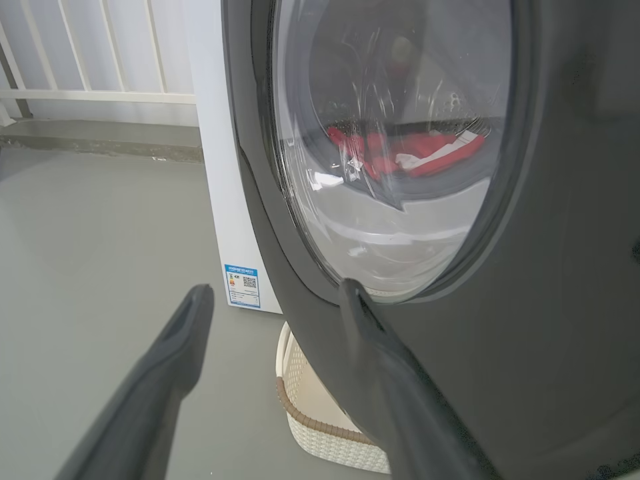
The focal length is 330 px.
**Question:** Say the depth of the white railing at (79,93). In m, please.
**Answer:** 1.065

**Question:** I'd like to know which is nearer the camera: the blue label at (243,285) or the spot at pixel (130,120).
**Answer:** blue label at (243,285)

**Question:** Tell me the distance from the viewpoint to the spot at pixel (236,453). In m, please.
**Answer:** 0.458

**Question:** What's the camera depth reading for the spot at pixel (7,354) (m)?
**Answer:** 0.537

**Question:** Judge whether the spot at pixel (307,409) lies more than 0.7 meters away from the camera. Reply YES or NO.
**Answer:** NO

